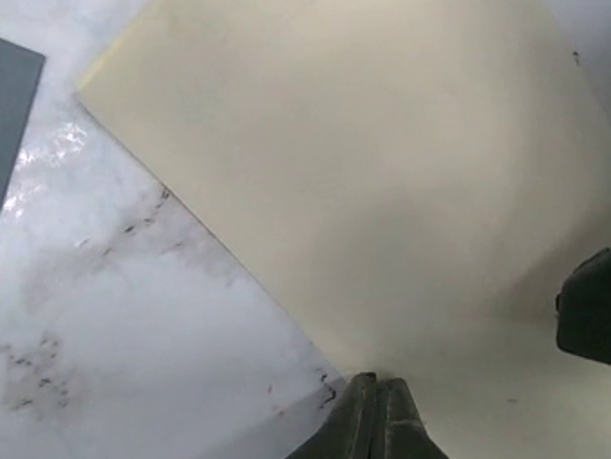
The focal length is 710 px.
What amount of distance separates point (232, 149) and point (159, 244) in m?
0.02

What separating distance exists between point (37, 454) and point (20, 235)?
0.139ft

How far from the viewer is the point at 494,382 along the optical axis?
150 mm

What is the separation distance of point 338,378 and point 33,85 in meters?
0.08

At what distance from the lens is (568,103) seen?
14.7 cm

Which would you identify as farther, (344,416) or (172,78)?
(172,78)

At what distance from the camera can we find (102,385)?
143mm

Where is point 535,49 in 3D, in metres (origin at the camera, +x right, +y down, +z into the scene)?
(0.048, -0.037, 0.146)

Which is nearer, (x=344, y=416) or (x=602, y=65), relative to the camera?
(x=344, y=416)

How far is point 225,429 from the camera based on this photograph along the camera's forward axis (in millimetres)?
146

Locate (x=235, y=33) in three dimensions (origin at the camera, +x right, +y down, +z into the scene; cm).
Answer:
(-1.2, -3.6, 13.9)

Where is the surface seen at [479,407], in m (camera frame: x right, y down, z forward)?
(0.039, 0.039, 0.151)

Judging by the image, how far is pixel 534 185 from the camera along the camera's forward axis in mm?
147

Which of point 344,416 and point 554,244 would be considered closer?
point 344,416

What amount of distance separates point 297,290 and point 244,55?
46mm

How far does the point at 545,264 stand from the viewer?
148 millimetres

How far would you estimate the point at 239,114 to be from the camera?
0.461 ft

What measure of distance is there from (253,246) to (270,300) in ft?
0.04

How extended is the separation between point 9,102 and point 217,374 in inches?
2.47

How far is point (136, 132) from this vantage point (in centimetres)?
14.0

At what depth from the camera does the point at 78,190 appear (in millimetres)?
140
